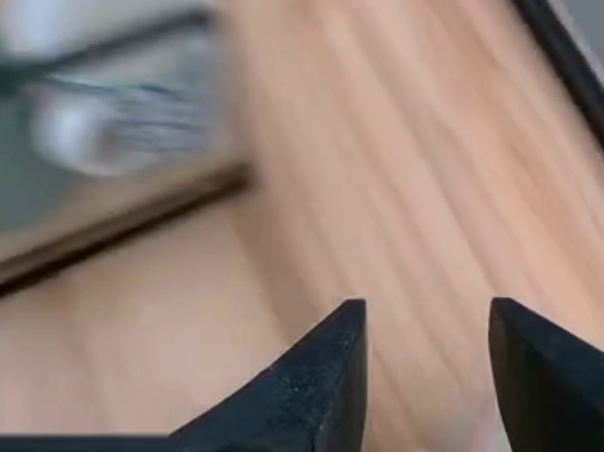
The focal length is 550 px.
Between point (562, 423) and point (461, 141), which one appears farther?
point (461, 141)

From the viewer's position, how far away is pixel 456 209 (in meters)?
0.387

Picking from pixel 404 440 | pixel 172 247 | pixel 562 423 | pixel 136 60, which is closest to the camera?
pixel 562 423

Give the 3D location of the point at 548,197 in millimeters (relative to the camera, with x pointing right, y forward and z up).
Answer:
(184, 389, 21)

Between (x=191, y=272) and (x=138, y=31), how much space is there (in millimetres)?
187

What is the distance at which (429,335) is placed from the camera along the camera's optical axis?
36.1 centimetres

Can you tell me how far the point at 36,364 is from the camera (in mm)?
360

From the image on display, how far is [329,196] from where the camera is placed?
39.0cm

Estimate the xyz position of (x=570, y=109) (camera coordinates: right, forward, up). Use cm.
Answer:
(21.3, 41.1, 9.3)

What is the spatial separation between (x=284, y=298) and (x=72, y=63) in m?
0.200

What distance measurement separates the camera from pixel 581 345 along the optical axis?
0.077 m

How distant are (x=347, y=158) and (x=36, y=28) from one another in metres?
0.208

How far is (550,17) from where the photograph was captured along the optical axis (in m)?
0.415

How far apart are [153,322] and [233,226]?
0.259 ft

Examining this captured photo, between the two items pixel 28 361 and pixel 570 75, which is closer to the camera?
pixel 28 361

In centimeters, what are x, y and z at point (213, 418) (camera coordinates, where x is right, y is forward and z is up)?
(-1.0, 6.4, -2.2)

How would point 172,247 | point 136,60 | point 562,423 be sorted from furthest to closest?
1. point 172,247
2. point 136,60
3. point 562,423

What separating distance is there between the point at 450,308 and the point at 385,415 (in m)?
0.082

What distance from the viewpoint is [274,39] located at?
427mm

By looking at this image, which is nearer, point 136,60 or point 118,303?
point 136,60

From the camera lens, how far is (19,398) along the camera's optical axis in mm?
354

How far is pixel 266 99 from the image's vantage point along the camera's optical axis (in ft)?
1.350

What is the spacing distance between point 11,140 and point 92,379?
0.159 metres
